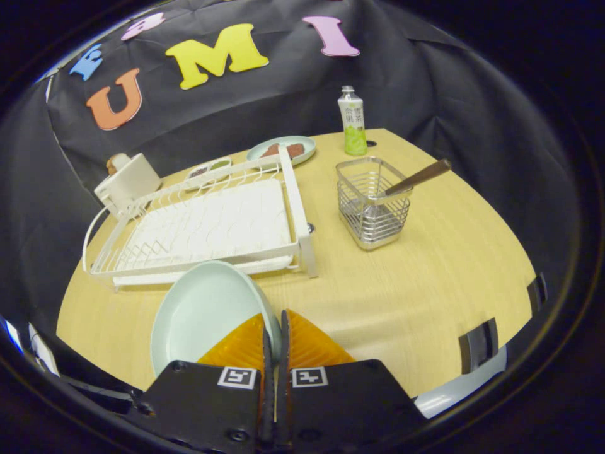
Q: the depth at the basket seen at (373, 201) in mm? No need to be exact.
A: 220 millimeters.
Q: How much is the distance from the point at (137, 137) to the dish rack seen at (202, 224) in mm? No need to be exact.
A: 708 millimeters.
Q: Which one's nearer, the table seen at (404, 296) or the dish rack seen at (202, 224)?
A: The table.
